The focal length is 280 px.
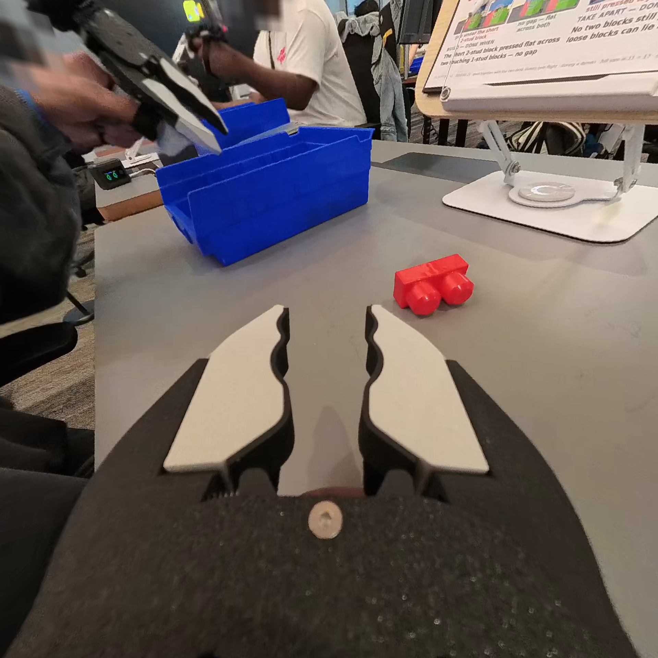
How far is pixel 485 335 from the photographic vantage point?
227 mm

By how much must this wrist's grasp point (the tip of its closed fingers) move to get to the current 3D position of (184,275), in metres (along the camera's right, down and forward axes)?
(-0.201, -0.065, 0.242)

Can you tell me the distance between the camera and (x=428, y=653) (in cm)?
3.6

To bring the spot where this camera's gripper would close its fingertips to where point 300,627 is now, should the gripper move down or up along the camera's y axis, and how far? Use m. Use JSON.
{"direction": "down", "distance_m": 0.051}

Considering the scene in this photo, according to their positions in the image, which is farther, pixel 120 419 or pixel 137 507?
pixel 120 419

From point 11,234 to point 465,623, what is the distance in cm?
45.7

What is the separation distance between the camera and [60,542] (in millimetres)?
50

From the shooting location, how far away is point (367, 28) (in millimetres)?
1196

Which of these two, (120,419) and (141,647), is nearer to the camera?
(141,647)

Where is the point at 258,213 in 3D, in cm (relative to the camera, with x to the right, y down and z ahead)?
(-9.4, -15.3, 36.6)

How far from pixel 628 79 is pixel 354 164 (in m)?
0.283

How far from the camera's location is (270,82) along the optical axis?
952 mm

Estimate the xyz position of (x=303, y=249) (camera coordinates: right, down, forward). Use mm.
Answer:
(-36, -111, 386)

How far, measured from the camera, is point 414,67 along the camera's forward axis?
229.4cm

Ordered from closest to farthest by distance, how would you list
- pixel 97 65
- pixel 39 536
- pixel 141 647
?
1. pixel 141 647
2. pixel 39 536
3. pixel 97 65

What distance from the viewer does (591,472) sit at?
0.148 m

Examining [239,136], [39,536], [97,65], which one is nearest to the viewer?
[39,536]

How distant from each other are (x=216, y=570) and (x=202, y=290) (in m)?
0.350

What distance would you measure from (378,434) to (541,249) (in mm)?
336

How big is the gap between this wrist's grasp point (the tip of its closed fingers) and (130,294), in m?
0.351

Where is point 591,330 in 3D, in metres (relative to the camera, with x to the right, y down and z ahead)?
(0.203, 0.001, 0.214)

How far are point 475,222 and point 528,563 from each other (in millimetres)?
400

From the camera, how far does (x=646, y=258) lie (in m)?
0.263

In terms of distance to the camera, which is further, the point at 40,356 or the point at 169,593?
the point at 40,356

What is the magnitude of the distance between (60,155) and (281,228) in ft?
0.876

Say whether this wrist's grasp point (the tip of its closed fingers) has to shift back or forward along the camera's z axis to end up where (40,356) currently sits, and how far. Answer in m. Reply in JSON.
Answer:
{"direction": "forward", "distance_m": 0.185}

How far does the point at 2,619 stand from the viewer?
0.481 feet
